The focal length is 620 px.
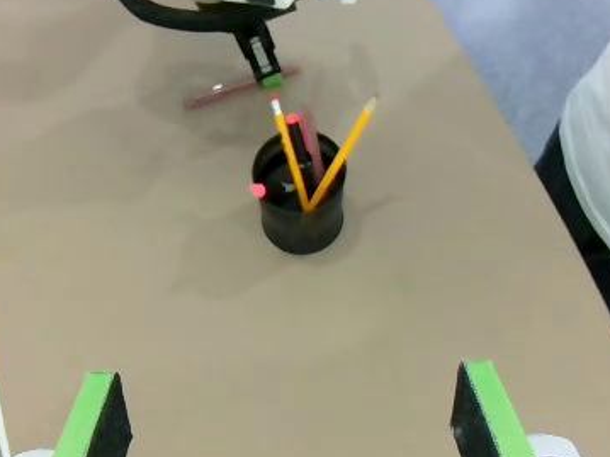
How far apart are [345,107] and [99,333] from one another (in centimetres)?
35.4

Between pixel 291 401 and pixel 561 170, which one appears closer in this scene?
pixel 291 401

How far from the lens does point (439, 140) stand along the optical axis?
653 millimetres

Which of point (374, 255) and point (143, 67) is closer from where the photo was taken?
point (374, 255)

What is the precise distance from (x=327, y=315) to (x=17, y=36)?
551 millimetres

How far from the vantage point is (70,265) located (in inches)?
23.92

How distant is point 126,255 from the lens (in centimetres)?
61.1

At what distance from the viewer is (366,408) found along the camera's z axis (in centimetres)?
54.4

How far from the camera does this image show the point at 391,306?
1.906 feet

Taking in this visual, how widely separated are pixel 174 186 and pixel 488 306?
1.125 ft

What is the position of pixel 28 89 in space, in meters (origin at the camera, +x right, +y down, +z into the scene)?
(-0.344, -0.172, 0.703)

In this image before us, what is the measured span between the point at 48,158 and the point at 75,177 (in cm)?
4.7

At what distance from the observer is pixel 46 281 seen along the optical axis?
1.975 ft

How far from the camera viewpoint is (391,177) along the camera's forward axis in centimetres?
63.6

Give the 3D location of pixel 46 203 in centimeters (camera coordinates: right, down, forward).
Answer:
(-28.3, -2.7, 63.8)

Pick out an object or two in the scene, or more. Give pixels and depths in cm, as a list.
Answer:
- red-brown pen [230,92]: 68.3 cm
- holder [296,216]: 53.0 cm

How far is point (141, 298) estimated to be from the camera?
59.2 centimetres
